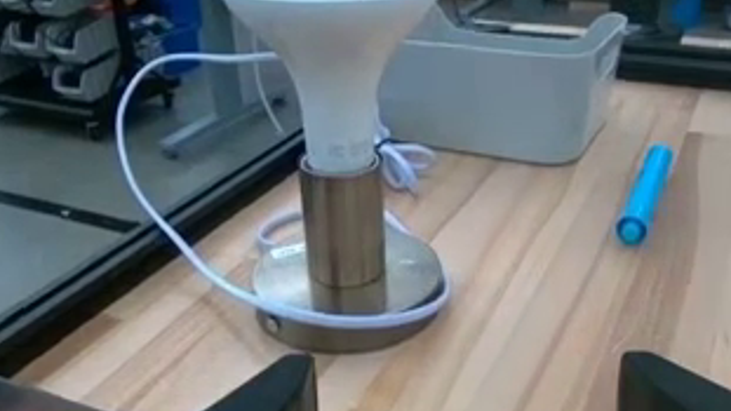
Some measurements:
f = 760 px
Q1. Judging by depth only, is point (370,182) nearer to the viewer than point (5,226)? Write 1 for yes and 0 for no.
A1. 1

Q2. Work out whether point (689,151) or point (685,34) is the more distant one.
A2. point (685,34)

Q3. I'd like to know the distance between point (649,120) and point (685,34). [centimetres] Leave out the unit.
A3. 25.1

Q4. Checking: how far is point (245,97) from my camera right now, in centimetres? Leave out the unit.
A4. 334.7

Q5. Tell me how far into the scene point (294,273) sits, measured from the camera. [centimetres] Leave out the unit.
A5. 39.6

